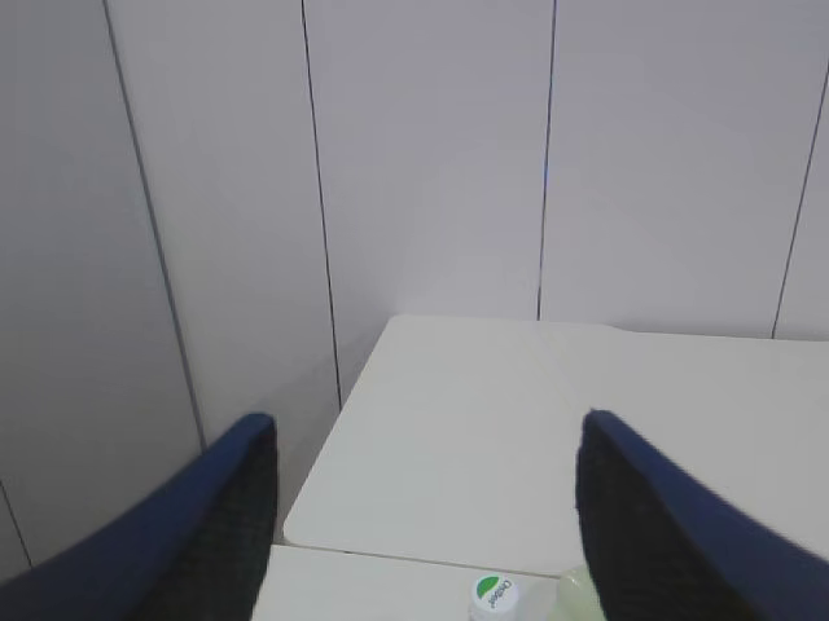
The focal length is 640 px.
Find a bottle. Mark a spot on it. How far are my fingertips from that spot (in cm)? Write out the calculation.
Where the fingertips would meet: at (426, 457), depth: about 12.0 cm
Bottle: at (496, 595), depth: about 41.7 cm
Forward = object depth - fingertip depth = 41.7 - 12.0 = 29.7 cm
Right of the fingertips: about 5.1 cm
Down from the fingertips: about 16.8 cm
Straight-line distance = sqrt(forward^2 + right^2 + down^2) = sqrt(29.7^2 + 5.1^2 + 16.8^2) = 34.5 cm
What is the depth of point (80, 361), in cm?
106.5
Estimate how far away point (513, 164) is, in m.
1.06
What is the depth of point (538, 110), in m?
1.02
